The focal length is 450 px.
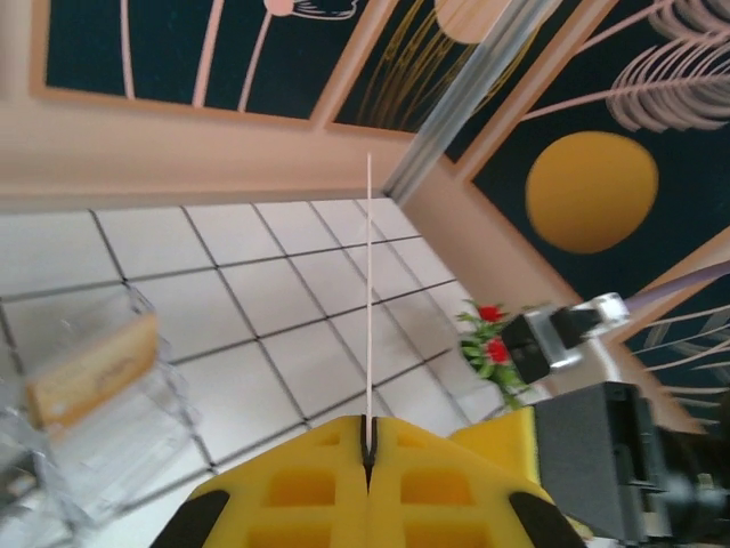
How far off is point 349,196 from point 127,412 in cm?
50.1

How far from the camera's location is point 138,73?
43.1 centimetres

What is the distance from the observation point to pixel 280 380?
0.455m

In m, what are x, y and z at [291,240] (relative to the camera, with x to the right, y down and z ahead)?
(-0.096, -0.049, 0.608)

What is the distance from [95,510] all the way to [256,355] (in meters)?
0.188

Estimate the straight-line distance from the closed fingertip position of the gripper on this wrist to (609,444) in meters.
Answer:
0.134

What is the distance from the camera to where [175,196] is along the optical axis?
0.549 meters

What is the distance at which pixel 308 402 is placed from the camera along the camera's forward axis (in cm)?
45.4

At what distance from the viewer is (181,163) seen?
0.543 meters

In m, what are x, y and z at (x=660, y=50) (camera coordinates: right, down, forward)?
(0.386, -0.292, 0.578)

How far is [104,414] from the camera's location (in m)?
0.346

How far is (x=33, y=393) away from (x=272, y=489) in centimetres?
25.6

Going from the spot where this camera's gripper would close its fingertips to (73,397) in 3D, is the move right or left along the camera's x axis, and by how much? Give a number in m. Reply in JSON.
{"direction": "left", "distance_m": 0.184}

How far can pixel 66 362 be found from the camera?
26.7 centimetres

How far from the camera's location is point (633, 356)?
645 mm

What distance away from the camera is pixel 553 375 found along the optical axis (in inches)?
10.61

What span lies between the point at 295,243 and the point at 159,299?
8.19 inches

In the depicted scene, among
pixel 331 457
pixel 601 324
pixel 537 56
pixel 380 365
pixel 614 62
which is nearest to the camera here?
pixel 331 457

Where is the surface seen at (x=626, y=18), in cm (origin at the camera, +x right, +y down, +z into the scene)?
(35.4, -34.5, 59.8)

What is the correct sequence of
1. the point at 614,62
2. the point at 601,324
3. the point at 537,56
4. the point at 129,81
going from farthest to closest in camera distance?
the point at 537,56 > the point at 614,62 > the point at 129,81 > the point at 601,324

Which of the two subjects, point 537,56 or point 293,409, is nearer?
point 293,409

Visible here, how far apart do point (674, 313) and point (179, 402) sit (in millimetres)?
624

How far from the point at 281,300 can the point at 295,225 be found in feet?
0.480

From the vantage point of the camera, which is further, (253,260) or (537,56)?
(537,56)

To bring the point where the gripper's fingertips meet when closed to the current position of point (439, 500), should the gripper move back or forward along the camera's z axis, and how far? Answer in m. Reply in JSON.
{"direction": "back", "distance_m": 0.022}

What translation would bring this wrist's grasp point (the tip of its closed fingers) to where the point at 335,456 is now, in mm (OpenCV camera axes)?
(-6, -5, -20)

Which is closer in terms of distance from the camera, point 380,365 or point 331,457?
point 331,457
